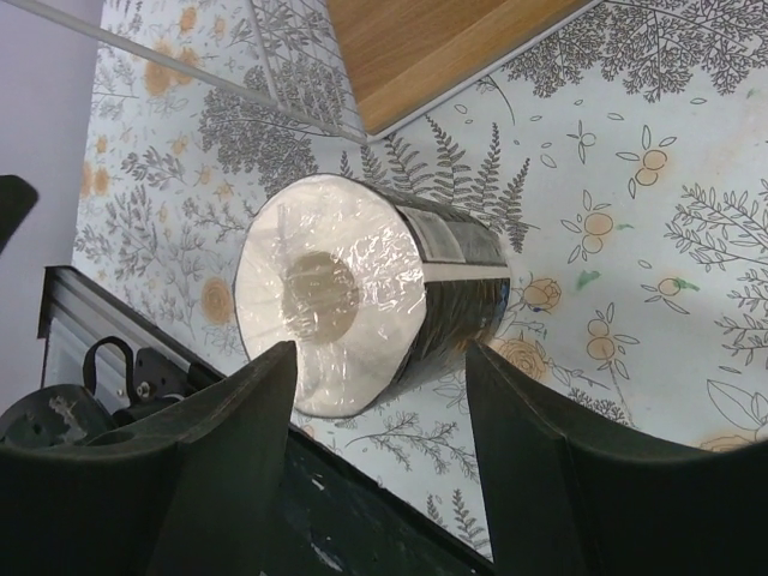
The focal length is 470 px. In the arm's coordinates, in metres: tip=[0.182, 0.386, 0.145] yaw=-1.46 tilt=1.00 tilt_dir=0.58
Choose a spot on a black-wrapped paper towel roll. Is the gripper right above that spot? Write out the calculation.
Black-wrapped paper towel roll: at (382, 281)
Going straight down, the gripper lands at: (431, 343)
Offset right in the image ≈ -0.015 m
Offset up in the image ≈ 0.023 m
Image right, in the arm's axes = (cos(yaw), sin(yaw)) = (cos(-1.46), sin(-1.46)) = (0.111, -0.994)
Image up, in the arm's axes = (-sin(yaw), cos(yaw)) = (0.994, 0.111)
Move = offset right × image right + offset up × image up = -0.015 × (0.111, -0.994) + 0.023 × (0.994, 0.111) = (0.021, 0.017) m
New position = tip + move = (0.182, 0.386) + (0.021, 0.017) = (0.203, 0.403) m
Length of the move = √(0.021² + 0.017²) = 0.027 m
Lined up (within 0.02 m)? 0.027 ≥ 0.02, so no
